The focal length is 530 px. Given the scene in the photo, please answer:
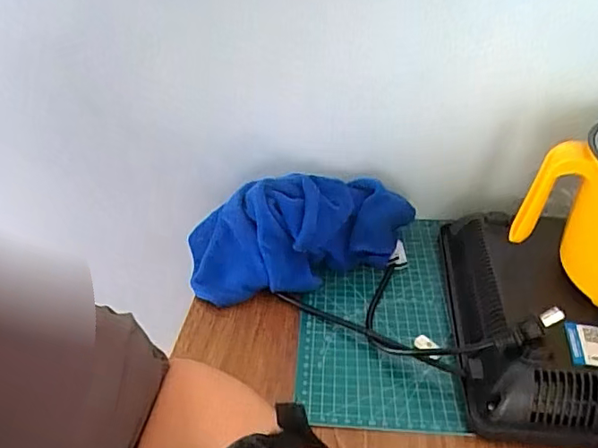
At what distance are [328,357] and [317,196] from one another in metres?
0.169

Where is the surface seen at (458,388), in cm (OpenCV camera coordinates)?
(13.4, 13.7, 44.1)

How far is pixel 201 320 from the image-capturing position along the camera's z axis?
52.1 cm

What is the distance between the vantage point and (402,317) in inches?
20.67

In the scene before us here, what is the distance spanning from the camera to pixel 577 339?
1.375ft

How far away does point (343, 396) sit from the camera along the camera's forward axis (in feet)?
1.451

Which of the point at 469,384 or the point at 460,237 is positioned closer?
the point at 469,384

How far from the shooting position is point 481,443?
1.318 feet

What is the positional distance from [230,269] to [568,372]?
32.5 centimetres

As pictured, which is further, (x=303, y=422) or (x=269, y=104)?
(x=269, y=104)

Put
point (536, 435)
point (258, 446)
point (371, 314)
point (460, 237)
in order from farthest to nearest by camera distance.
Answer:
point (460, 237) → point (371, 314) → point (536, 435) → point (258, 446)

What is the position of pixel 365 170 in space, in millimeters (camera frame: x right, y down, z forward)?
(79, -63, 631)

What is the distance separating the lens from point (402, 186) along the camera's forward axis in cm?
65.8

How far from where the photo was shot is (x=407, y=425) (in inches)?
16.43

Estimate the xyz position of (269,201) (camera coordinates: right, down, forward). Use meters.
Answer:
(-0.029, -0.023, 0.536)

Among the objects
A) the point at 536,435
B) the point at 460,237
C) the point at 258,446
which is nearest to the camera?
the point at 258,446

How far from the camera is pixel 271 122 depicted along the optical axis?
591 mm

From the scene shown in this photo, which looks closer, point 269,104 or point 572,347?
point 572,347

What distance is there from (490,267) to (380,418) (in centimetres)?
19.7

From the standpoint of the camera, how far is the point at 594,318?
1.458 ft

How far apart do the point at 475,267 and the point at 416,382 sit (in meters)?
0.147

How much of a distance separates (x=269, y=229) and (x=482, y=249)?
219mm

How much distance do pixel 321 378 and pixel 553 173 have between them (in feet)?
0.866
